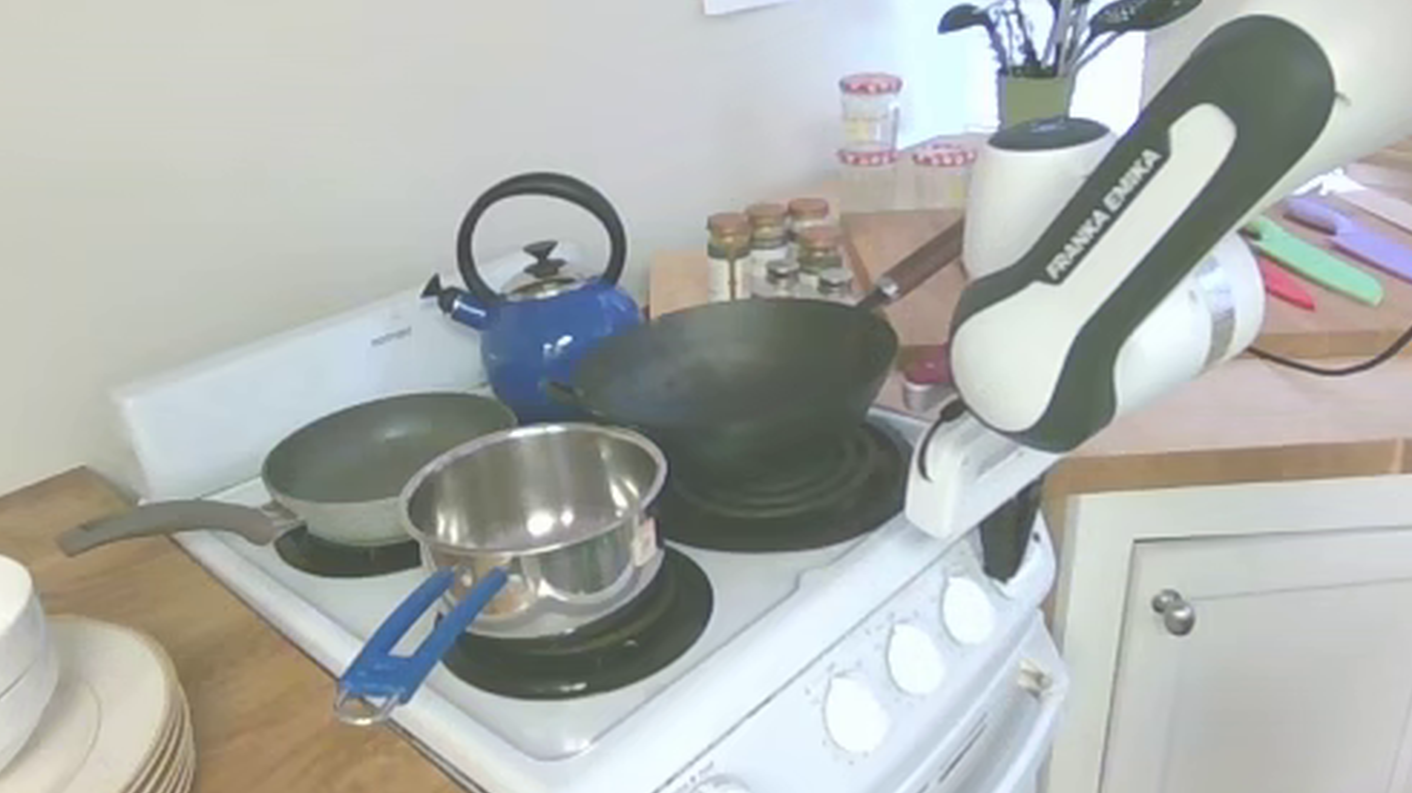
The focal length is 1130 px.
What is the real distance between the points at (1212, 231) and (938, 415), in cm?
24.7
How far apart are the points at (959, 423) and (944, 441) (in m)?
0.016
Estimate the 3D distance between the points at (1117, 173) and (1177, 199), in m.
0.030
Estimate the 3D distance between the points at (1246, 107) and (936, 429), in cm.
30.0
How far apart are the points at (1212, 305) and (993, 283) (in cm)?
11.6
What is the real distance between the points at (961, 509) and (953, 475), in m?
0.035
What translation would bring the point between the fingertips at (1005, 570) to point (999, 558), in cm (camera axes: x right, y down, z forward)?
-1.0, -1.2, -1.8
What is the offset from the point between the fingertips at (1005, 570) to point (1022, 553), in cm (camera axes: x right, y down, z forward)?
0.7, -1.6, -1.7
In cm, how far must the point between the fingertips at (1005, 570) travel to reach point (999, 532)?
5.2
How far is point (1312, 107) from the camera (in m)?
0.435
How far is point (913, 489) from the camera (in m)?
0.729
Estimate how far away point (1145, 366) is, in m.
0.566
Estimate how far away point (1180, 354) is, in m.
0.578
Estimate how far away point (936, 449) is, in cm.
70.5
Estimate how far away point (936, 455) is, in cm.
70.7
